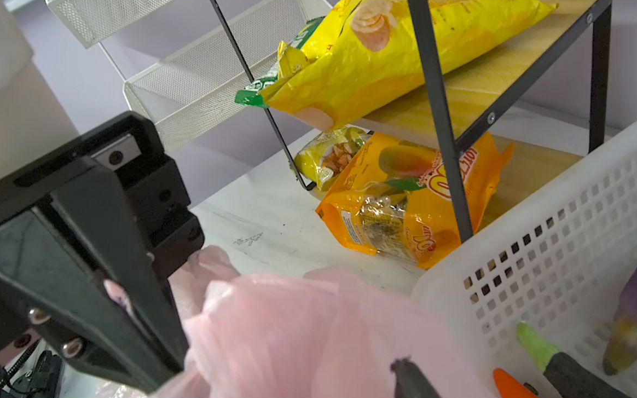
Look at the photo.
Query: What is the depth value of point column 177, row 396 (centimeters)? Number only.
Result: 8.1
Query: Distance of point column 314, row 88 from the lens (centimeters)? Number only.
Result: 23.7
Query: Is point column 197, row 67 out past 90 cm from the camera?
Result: no
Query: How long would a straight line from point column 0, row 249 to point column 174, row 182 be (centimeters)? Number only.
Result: 7.1
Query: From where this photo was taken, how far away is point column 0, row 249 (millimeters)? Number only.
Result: 105
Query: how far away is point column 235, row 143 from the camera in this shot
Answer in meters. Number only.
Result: 0.699
